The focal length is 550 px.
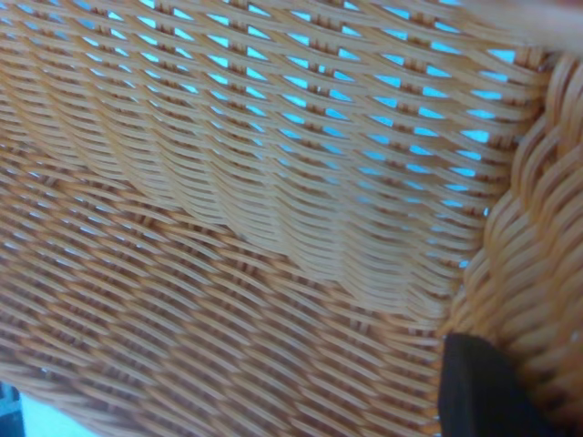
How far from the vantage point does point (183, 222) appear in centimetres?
21.9

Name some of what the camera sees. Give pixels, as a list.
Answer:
- brown basket (256, 227)

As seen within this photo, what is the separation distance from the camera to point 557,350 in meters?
0.094

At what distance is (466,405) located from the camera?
0.091 metres

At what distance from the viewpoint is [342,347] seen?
0.189 metres

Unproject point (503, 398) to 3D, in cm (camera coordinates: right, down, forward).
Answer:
(3.6, 2.9, 9.2)

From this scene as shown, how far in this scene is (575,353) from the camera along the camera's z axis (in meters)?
0.091

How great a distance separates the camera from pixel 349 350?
0.617 ft

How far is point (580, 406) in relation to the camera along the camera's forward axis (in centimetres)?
8.7

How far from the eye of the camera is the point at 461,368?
10.5 cm
